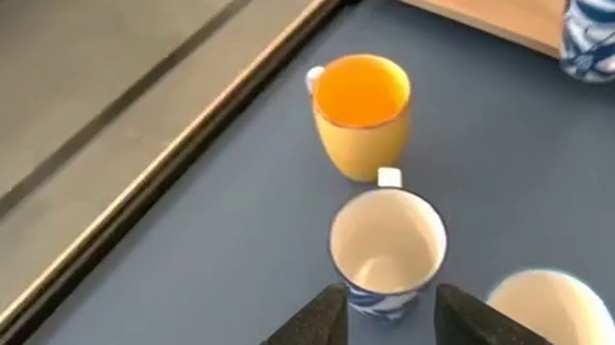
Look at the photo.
pointing line of jaws within 2 inches of the white mug at (386, 252) -> Nope.
Robot self-check: advance 5.6 inches in gripper direction; still short of the orange mug at (361, 112)? -> Yep.
fingertips to the white mug at (386, 252), forward component along the gripper's pointing direction only? Roughly is fine. -> 11 inches.
